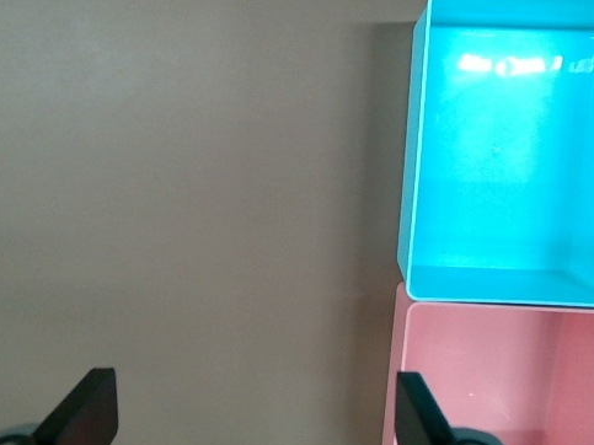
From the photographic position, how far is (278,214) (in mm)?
603

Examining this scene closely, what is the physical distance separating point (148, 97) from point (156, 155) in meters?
0.071

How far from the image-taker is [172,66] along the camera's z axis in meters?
0.569

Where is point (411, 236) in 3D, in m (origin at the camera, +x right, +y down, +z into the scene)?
(0.123, 0.015, 0.516)

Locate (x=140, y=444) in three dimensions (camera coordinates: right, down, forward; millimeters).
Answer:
(-218, 310, 668)

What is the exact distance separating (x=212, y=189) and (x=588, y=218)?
0.459 meters

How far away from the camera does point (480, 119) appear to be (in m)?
0.580

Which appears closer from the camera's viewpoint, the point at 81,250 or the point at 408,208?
the point at 408,208

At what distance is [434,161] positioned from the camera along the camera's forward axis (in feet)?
1.936

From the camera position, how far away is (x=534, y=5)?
1.592 ft

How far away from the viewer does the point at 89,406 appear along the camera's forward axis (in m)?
0.130

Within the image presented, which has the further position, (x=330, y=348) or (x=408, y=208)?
(x=330, y=348)

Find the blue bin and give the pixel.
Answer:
(426,157)

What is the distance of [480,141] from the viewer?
1.920 feet

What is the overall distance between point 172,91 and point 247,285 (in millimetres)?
262

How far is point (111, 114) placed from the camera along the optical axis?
1.904ft

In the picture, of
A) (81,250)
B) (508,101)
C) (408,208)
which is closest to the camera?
(408,208)

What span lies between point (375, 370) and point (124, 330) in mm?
340
